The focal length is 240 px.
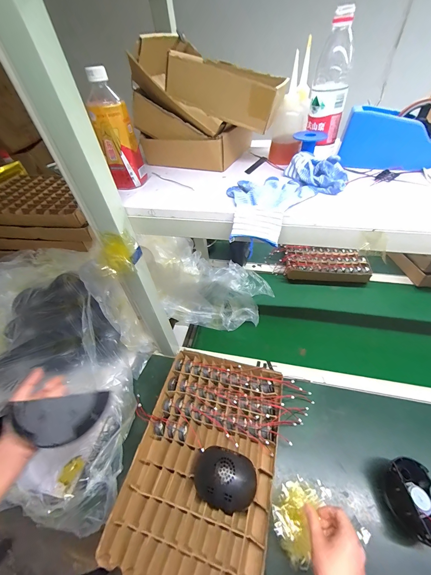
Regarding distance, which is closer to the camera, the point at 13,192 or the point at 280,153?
the point at 280,153

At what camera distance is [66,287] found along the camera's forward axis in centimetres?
88.0

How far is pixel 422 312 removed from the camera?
35.54 inches

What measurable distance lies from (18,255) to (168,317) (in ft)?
2.153

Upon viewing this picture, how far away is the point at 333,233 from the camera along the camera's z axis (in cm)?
39.4

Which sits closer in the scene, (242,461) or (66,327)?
(242,461)

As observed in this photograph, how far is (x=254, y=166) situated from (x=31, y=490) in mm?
902

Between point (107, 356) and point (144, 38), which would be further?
point (107, 356)

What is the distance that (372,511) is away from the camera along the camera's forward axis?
506 mm

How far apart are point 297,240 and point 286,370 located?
1.437ft

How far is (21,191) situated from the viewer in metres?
0.993

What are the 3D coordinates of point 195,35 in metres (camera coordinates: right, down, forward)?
(-0.054, -0.687, 0.651)

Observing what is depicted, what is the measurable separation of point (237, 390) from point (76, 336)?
0.505 m

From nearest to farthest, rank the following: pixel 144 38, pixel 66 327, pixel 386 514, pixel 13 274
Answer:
pixel 144 38 → pixel 386 514 → pixel 66 327 → pixel 13 274

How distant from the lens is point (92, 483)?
0.516 meters

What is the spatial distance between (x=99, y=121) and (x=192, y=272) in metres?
0.598

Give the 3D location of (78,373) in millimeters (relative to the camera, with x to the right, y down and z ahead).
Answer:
(-375, 235, 652)

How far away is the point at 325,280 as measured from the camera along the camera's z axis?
944 mm

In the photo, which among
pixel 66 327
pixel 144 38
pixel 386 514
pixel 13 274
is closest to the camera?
pixel 144 38

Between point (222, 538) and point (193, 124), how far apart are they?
2.771ft

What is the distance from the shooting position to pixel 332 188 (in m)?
0.404

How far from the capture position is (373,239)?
376 mm

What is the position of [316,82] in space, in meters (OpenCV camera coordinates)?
(0.190, -0.385, 0.449)
